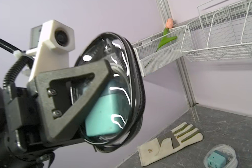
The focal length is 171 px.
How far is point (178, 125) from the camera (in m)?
0.788
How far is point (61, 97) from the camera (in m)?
0.161
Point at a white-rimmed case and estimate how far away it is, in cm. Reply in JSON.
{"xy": [220, 161], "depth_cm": 49.3}
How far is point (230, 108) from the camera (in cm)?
75.2
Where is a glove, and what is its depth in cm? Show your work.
Position in the image: (168, 147)
Endpoints: (139, 156), (198, 128)
Apparent span = √((198 − 139)² + (156 − 128)²) = 65 px
Real span ≈ 26.0 cm
Distance from the camera = focal length × real span ÷ apparent span = 171 × 26.0 ÷ 65 = 68.4 cm
